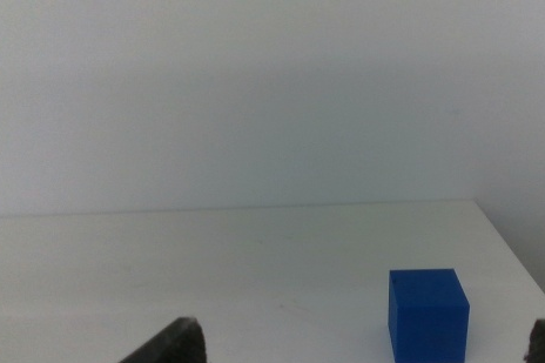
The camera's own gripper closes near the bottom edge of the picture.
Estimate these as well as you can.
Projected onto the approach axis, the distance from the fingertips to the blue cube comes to twenty-two centimetres.
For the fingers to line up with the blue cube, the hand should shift five centimetres right.
